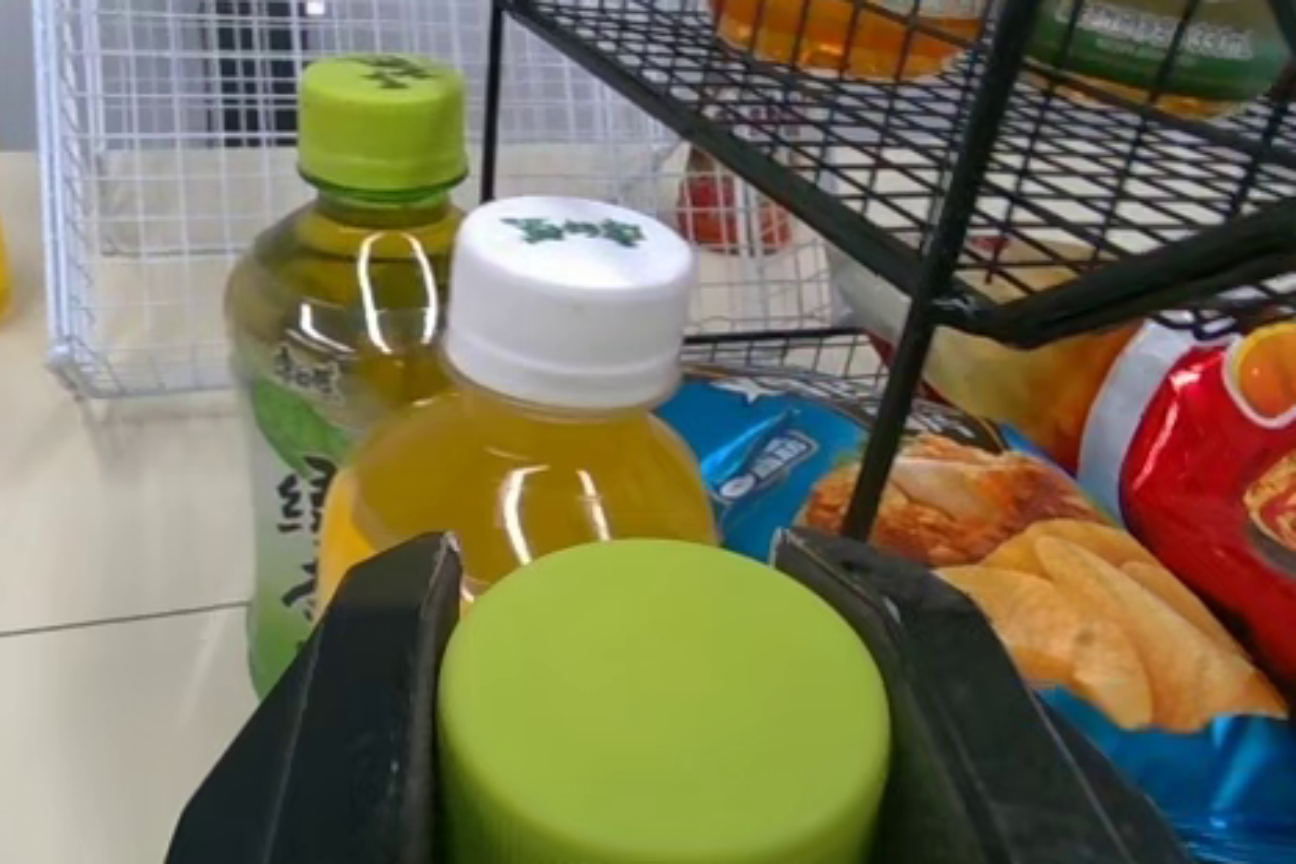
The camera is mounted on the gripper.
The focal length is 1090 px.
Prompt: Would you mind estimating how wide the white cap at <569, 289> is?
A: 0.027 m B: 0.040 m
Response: A

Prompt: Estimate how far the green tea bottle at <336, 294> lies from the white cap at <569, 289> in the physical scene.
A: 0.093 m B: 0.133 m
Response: A

